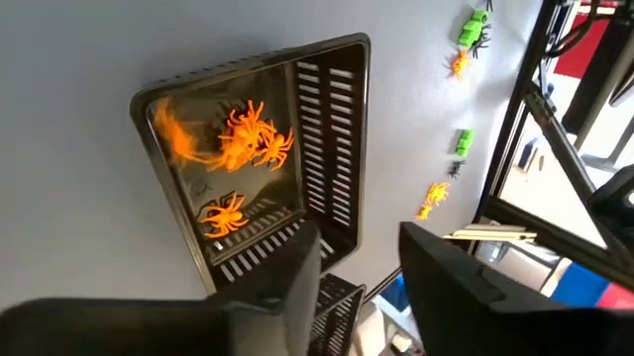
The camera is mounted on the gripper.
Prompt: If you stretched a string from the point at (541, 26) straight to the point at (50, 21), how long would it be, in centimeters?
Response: 50.6cm

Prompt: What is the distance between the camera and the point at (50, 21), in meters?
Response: 0.118m

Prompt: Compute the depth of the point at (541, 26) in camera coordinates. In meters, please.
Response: 0.411m

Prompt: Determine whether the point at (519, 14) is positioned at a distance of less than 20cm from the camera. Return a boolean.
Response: False

